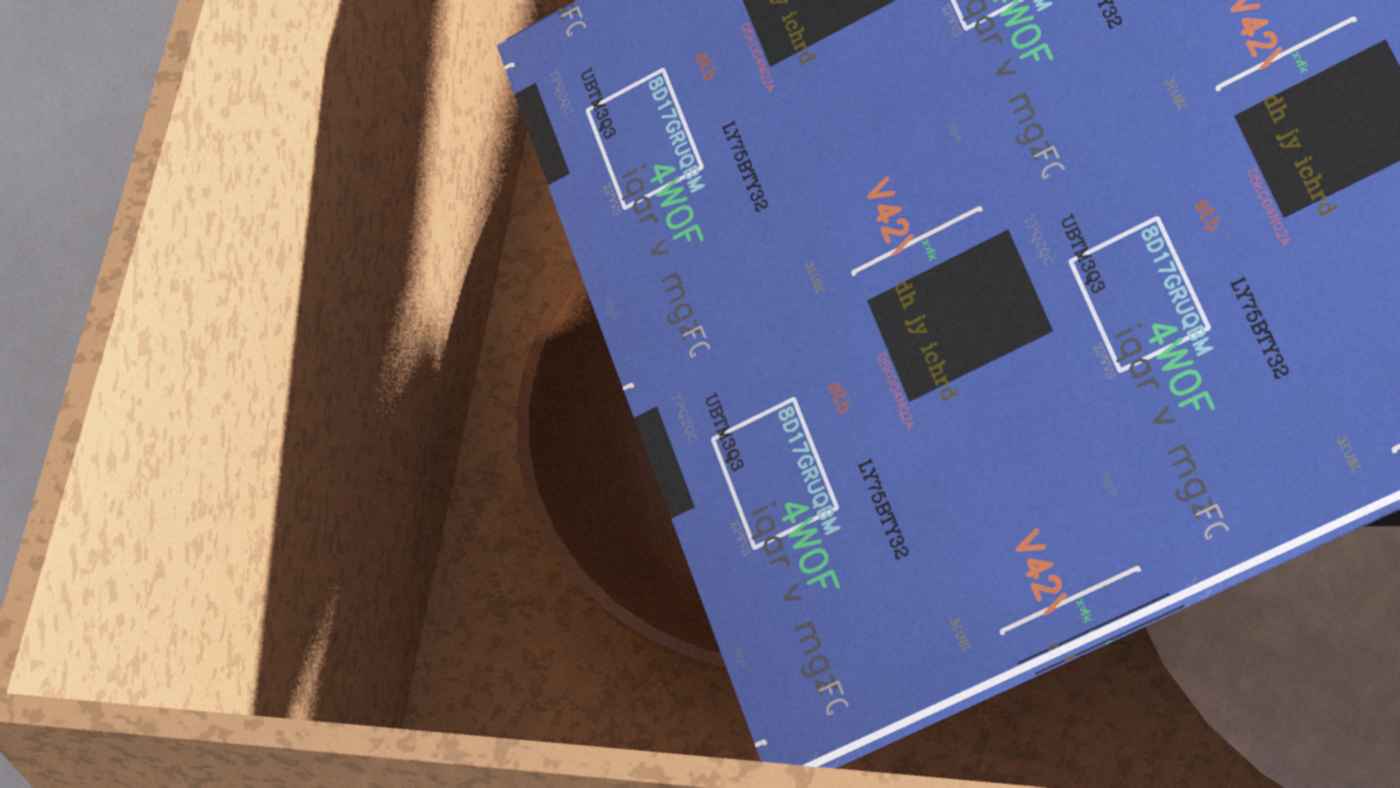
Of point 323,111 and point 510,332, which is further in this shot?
point 510,332

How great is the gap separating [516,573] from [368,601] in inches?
2.35

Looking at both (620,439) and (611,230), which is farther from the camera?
(620,439)

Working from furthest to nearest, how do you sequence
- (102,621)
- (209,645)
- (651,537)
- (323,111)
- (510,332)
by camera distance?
(510,332)
(651,537)
(323,111)
(209,645)
(102,621)

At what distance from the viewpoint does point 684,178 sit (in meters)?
0.531

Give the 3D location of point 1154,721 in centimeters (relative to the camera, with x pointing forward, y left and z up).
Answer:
(64.5, -10.7, -7.7)

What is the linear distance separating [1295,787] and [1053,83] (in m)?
0.194

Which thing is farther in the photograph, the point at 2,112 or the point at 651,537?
the point at 2,112

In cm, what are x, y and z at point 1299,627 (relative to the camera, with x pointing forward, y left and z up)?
(64.0, -14.0, -5.5)

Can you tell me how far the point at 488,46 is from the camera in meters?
0.706

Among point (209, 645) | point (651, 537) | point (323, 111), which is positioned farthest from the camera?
point (651, 537)

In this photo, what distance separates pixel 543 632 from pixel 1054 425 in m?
0.219

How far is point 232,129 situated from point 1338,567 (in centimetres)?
28.6

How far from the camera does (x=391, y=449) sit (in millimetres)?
645

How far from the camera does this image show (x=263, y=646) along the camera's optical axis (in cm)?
56.4

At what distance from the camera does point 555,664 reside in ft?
2.204

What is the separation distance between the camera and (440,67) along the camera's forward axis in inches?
26.14

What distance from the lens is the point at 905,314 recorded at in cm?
50.6

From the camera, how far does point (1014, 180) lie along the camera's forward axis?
1.655 feet

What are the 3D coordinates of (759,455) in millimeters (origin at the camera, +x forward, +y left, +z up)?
(510, -11, -11)

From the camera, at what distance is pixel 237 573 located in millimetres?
546

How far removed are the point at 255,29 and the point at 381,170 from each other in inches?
3.57
